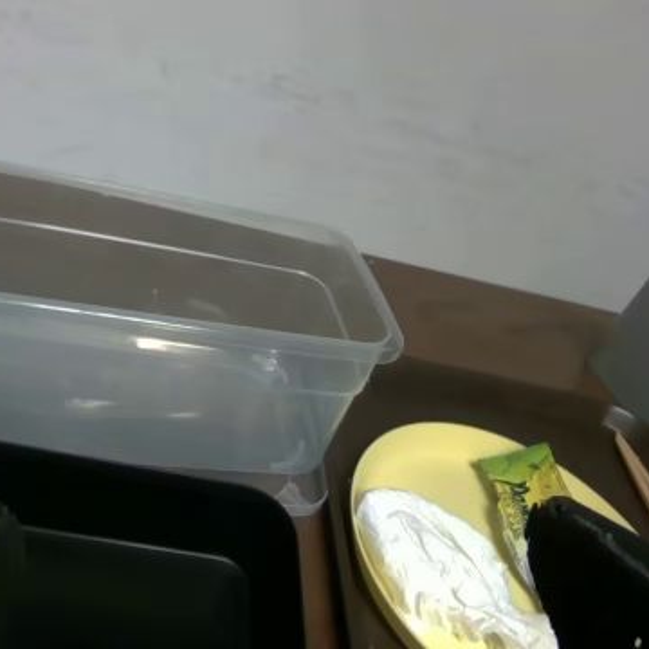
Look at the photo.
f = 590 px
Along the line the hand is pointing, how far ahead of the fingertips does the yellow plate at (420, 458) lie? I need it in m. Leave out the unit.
0.223

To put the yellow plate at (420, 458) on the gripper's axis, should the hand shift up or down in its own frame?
down

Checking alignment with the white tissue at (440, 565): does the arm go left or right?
right

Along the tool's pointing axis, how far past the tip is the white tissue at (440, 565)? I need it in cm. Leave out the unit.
12.5

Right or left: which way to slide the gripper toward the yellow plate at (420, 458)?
right

